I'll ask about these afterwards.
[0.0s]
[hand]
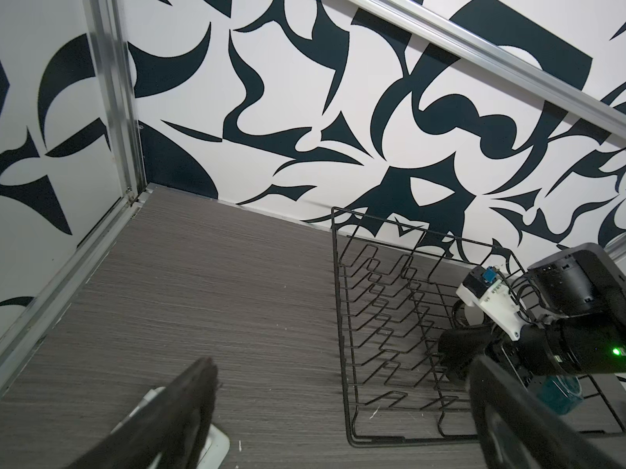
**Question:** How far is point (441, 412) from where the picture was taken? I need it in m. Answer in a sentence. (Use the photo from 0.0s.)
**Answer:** Point (441, 412) sits 0.415 m from the camera.

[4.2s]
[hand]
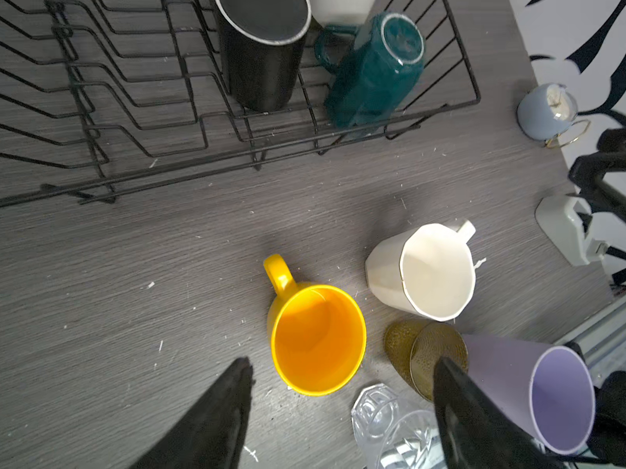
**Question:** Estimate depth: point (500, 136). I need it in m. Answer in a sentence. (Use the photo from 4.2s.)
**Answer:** Measured from the camera, point (500, 136) is 0.421 m away.

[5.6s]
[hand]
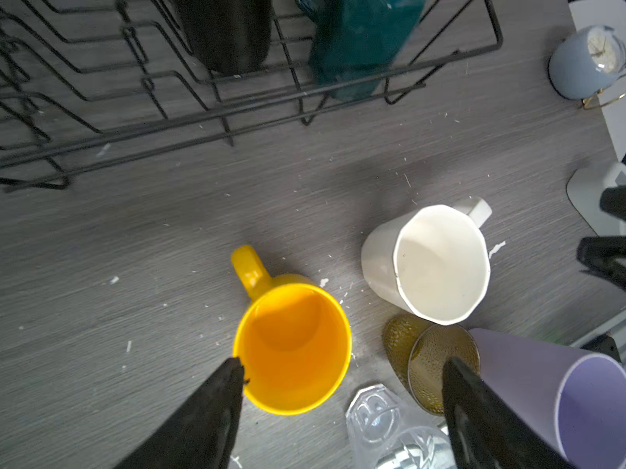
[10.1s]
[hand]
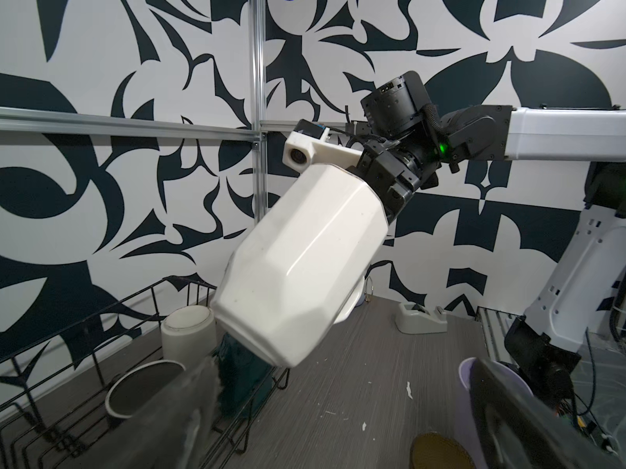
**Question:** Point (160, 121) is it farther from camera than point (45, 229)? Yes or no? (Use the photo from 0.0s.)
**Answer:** yes

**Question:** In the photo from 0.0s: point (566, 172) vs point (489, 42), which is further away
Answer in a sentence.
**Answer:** Ranking point (566, 172) and point (489, 42) by depth, the farther comes out as point (566, 172).

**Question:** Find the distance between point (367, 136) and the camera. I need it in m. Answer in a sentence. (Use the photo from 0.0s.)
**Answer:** Point (367, 136) lies at roughly 0.497 m from the camera.

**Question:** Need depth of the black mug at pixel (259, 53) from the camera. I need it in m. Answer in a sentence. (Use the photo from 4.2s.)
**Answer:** From where the picture was taken, the black mug at pixel (259, 53) is about 0.223 m away.

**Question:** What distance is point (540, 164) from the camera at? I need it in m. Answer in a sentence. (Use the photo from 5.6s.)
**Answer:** Measured from the camera, point (540, 164) is 0.343 m away.

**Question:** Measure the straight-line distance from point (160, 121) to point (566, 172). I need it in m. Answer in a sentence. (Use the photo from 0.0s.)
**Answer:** In the real scene, point (160, 121) and point (566, 172) are separated by 0.844 m, point to point.

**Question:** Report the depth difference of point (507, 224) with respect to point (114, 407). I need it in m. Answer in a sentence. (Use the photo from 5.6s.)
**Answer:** From the camera, point (507, 224) is more distant than point (114, 407) by 0.072 m.

